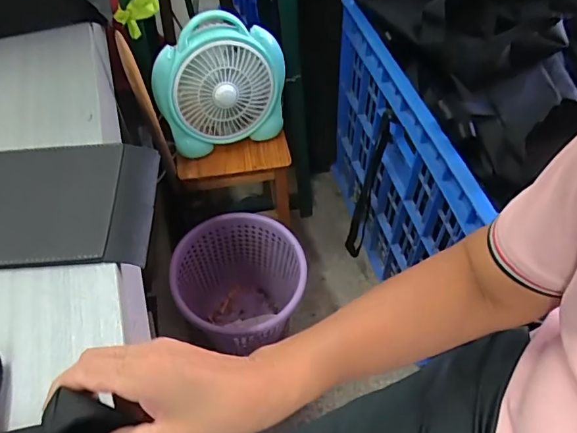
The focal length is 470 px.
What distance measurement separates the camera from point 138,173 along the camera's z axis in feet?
1.655

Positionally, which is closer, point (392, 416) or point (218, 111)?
point (392, 416)

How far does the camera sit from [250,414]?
29.4 centimetres

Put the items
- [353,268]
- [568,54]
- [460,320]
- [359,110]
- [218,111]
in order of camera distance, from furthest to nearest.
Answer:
[353,268], [359,110], [218,111], [568,54], [460,320]

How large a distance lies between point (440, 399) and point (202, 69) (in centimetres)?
64.4

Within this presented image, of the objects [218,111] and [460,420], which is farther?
[218,111]

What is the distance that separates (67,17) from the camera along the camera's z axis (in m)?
0.648

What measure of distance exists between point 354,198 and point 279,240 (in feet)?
0.906

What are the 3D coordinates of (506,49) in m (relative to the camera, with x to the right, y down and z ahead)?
(0.309, -0.236, 0.710)

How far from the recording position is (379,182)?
1.047 meters

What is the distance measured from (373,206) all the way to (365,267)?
0.237 meters

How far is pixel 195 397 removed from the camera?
28.5 cm

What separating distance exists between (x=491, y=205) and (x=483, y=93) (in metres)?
0.197

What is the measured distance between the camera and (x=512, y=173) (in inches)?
27.06

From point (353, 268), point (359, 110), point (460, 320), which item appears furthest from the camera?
point (353, 268)

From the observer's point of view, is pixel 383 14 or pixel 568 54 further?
pixel 383 14

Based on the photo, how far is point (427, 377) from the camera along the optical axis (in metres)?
0.425

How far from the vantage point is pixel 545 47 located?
71.6 cm

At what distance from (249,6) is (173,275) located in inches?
43.92

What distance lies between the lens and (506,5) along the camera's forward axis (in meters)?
0.831

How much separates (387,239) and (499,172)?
0.380 meters

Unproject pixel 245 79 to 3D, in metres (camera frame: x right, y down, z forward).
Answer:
(-0.079, -0.243, 0.859)

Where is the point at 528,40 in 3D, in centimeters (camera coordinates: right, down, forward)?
(33.7, -24.6, 70.6)
